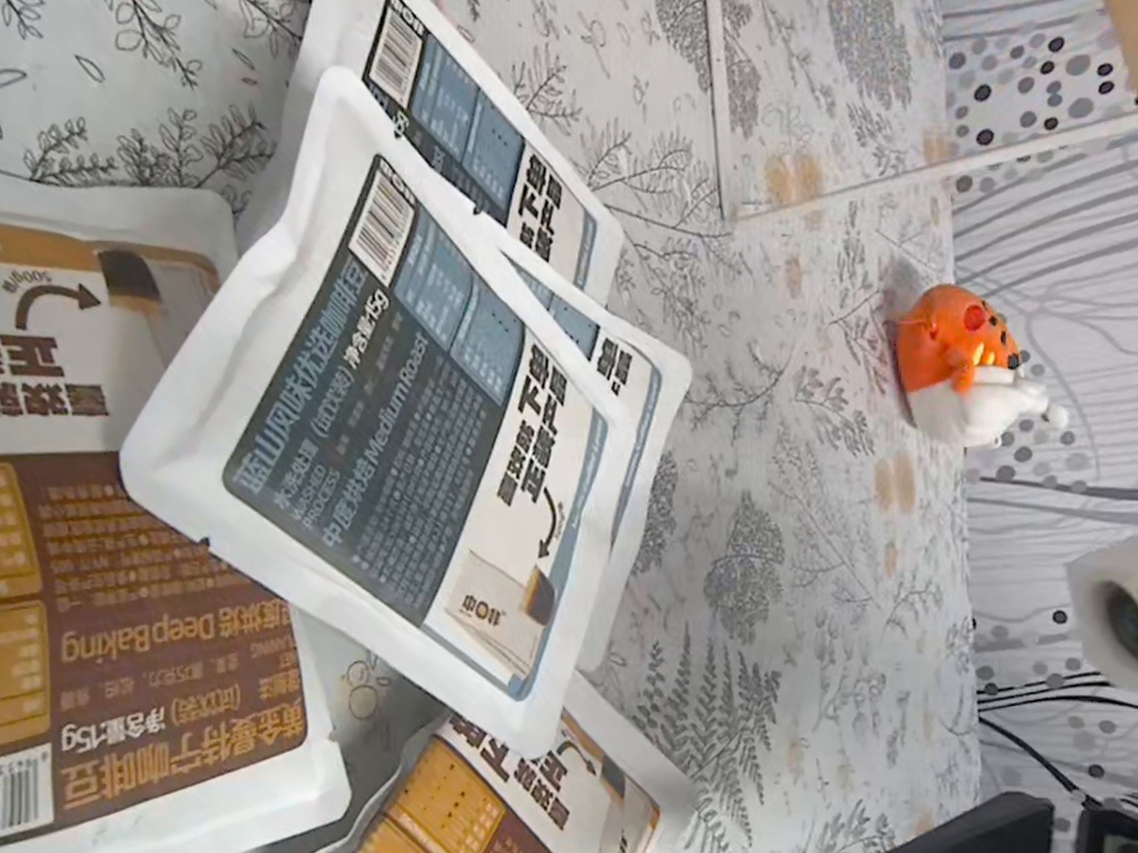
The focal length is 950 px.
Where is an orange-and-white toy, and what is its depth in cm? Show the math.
Location: (961, 356)
Endpoints: (917, 301), (999, 439)
Apparent span = √((999 - 917)² + (439 - 301)²) = 161 px
Physical span ≈ 8.8 cm
Distance = focal length × physical span / apparent span = 950 × 8.8 / 161 = 51.9 cm
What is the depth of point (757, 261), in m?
0.43
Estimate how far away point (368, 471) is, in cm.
19.5
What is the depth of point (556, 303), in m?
0.25
